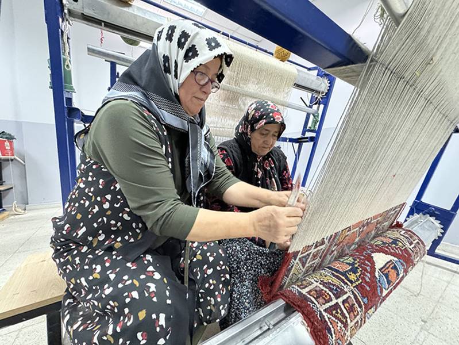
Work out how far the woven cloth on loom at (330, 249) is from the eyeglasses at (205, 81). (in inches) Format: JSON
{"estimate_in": 32.7}
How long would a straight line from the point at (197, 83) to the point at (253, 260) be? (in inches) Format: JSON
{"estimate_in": 28.9}
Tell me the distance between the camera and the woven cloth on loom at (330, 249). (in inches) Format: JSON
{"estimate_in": 40.3}
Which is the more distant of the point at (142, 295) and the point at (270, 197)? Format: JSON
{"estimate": "point at (270, 197)"}
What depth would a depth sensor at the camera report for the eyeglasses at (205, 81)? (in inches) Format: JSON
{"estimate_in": 34.6}
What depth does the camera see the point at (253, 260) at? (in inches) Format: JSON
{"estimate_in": 40.7}
